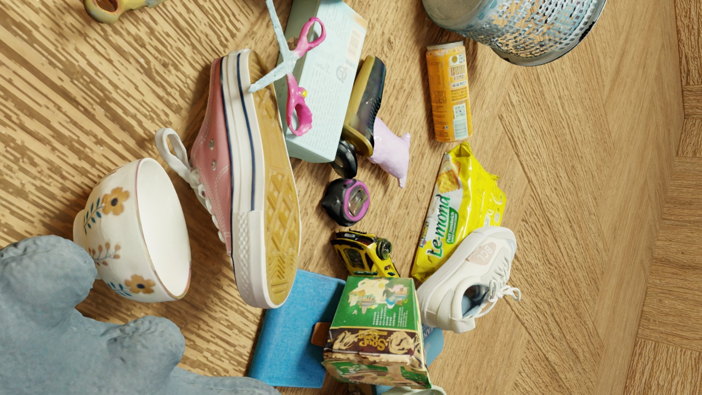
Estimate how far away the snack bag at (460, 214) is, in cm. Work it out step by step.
Edge pixels: (462, 142), (423, 281)
Physical span parallel to the image plane ≈ 23.9 cm
Apparent span = √((462 - 423)² + (281 - 142)²) = 144 px
Focal length ≈ 500 px
Depth = focal length · physical span / apparent span = 500 · 23.9 / 144 = 83.0 cm
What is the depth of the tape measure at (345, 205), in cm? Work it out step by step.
Edge pixels: (320, 202), (369, 202)
Physical span parallel to the image plane ≈ 6.0 cm
Apparent span = 369 - 320 = 49 px
Depth = focal length · physical span / apparent span = 500 · 6.0 / 49 = 61.2 cm
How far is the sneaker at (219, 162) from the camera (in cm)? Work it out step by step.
Edge pixels: (211, 67), (290, 290)
Physical span parallel to the image plane ≈ 21.7 cm
Apparent span = √((290 - 211)² + (290 - 67)²) = 237 px
Depth = focal length · physical span / apparent span = 500 · 21.7 / 237 = 45.8 cm
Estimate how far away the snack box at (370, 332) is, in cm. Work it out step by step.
Edge pixels: (377, 277), (377, 384)
Physical span parallel to the image plane ≈ 12.6 cm
Apparent span = 384 - 277 = 107 px
Depth = focal length · physical span / apparent span = 500 · 12.6 / 107 = 58.9 cm
